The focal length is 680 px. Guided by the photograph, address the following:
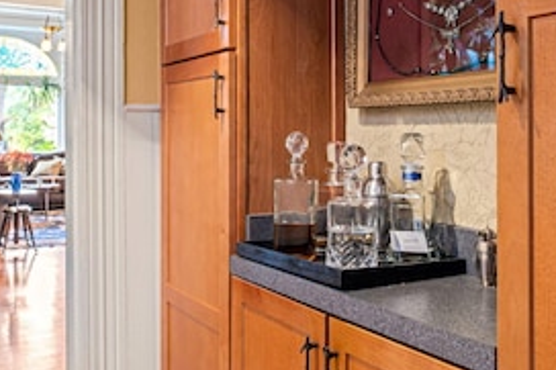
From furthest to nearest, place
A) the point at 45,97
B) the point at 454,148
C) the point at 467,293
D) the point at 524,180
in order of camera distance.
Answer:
the point at 45,97 > the point at 454,148 > the point at 467,293 > the point at 524,180

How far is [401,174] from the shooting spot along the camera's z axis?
5.57 ft

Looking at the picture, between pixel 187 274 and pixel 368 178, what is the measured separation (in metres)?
0.68

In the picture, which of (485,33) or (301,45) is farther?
(301,45)

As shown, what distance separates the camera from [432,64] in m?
1.63

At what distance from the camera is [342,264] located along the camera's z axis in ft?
4.55

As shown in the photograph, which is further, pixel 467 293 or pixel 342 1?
pixel 342 1

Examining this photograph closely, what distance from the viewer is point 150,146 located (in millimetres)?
2167

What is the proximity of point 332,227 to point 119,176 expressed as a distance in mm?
905

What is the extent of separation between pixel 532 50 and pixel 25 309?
4.49 meters

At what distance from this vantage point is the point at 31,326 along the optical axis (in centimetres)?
434

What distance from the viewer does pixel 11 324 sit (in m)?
4.38

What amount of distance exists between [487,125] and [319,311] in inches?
22.2

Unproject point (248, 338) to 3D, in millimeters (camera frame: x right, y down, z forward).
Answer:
(-69, 357, 1625)

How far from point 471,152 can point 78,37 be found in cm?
123

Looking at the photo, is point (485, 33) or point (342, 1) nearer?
point (485, 33)

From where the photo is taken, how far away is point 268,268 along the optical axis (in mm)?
1539

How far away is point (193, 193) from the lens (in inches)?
76.3

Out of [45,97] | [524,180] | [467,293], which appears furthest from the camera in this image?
[45,97]

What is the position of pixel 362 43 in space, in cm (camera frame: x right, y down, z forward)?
(23, -39, 182)

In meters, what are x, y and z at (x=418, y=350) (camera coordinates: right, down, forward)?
(0.23, 0.26, 1.10)

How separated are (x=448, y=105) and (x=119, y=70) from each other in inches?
40.9

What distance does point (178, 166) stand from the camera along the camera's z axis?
203 cm
